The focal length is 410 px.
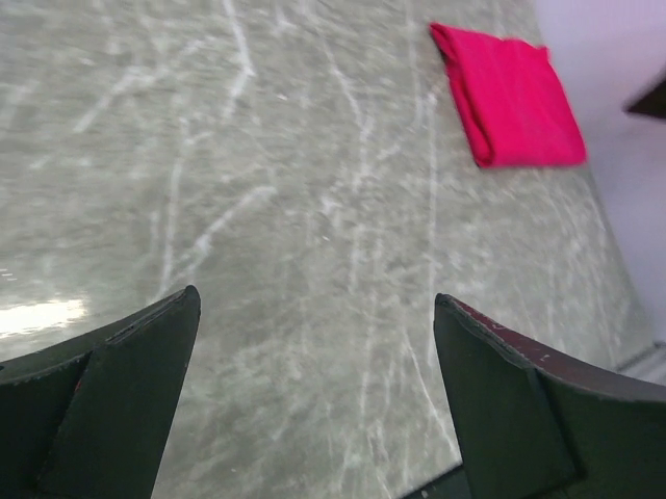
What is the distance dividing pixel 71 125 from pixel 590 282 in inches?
27.73

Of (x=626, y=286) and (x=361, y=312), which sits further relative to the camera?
(x=626, y=286)

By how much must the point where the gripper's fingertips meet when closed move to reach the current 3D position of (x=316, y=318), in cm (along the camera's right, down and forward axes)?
(-0.8, 4.4, 23.1)

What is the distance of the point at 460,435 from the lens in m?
0.12

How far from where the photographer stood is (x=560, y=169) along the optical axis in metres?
0.68

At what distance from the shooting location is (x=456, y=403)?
0.405 feet

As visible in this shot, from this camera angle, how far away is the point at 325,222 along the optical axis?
0.41 meters

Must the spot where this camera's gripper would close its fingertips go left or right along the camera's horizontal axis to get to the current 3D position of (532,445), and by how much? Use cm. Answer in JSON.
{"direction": "right", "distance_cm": 4.4}

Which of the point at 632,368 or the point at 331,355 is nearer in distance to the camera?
the point at 331,355

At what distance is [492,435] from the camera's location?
9.5cm

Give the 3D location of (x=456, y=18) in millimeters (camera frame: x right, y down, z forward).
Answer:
(197, -370, 638)

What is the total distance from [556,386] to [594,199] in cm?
78.1

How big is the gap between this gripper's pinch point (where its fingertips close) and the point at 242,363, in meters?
0.21

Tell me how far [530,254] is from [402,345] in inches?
10.78

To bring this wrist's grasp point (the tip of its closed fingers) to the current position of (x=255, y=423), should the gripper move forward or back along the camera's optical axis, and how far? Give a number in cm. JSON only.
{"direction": "forward", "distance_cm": 18.0}

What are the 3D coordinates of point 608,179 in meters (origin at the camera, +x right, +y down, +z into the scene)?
(0.503, -0.133, 0.732)

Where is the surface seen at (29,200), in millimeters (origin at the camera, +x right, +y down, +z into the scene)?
(-218, -38, 291)

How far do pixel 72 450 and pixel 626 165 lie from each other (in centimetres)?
86.9

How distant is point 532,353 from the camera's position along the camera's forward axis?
89mm

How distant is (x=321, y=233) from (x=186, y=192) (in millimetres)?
132

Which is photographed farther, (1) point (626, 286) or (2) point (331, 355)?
(1) point (626, 286)

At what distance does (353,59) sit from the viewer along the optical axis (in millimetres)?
496

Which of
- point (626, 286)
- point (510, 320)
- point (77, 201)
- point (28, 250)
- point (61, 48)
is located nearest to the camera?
point (28, 250)

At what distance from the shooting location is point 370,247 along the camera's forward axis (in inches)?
17.07

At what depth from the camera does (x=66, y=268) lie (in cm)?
29.1

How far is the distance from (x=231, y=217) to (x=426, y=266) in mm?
228

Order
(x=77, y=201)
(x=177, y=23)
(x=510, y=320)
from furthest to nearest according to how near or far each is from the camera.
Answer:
1. (x=510, y=320)
2. (x=177, y=23)
3. (x=77, y=201)
